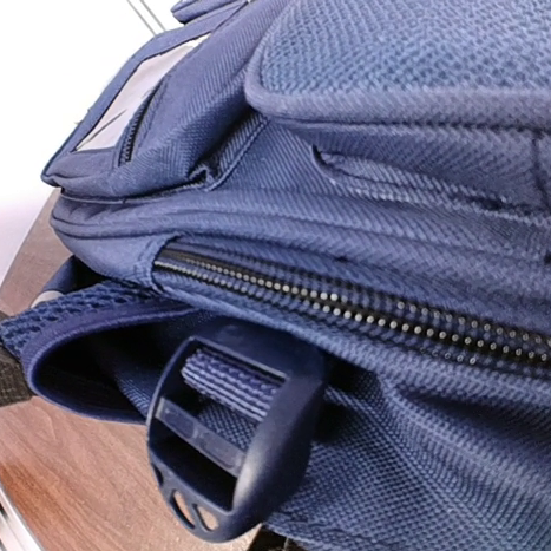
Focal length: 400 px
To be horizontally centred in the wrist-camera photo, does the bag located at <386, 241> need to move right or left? Left.
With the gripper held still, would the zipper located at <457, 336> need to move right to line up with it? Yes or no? No.
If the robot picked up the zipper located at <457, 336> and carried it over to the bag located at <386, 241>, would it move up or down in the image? Up.
